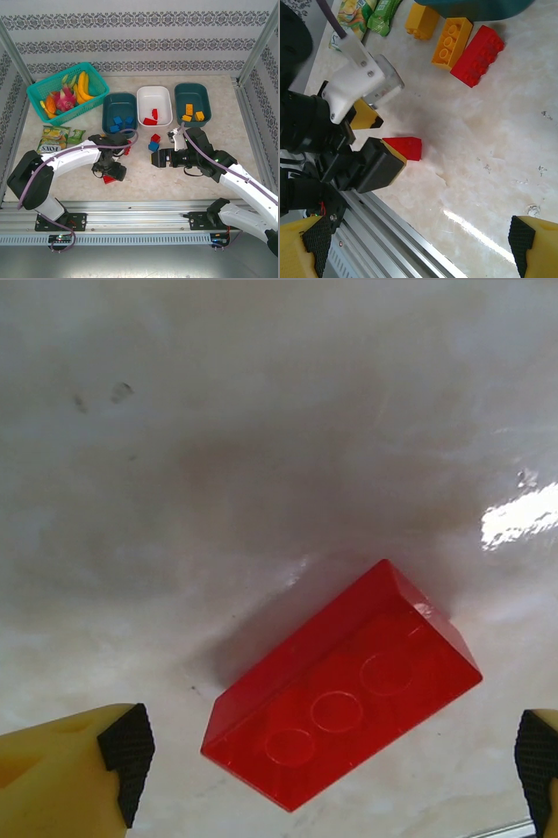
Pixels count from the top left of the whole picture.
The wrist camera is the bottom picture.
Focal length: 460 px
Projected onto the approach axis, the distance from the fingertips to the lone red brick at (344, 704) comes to 0.013 m.
